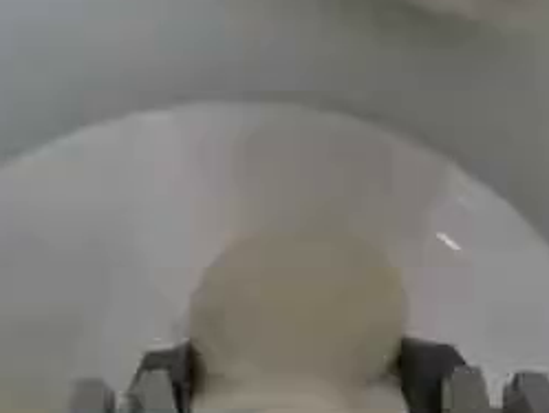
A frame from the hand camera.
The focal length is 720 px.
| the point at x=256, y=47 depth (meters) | 0.265 |
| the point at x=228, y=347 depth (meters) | 0.178 |
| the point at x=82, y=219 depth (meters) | 0.236 |
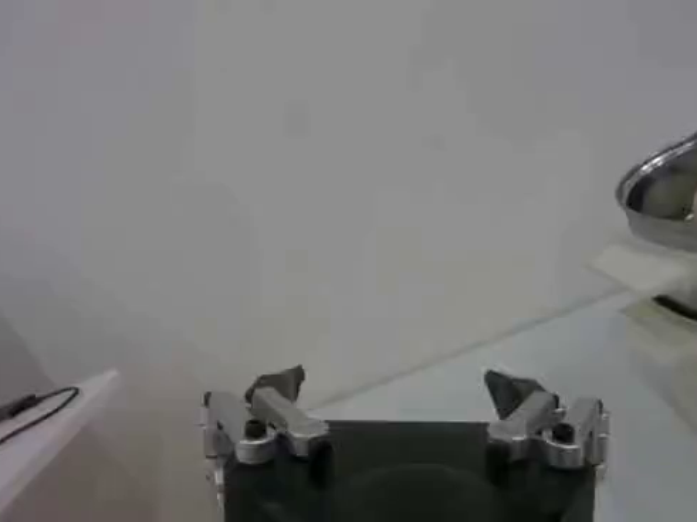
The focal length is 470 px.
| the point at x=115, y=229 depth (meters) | 0.653 |
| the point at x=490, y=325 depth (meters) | 0.676 |
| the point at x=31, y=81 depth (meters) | 0.595 |
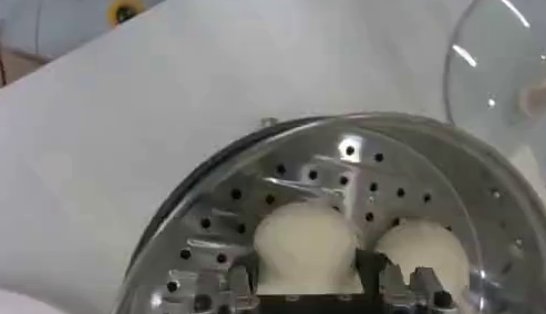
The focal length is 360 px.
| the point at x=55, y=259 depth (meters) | 0.358 |
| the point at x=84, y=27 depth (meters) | 0.823 |
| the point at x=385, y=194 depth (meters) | 0.272 |
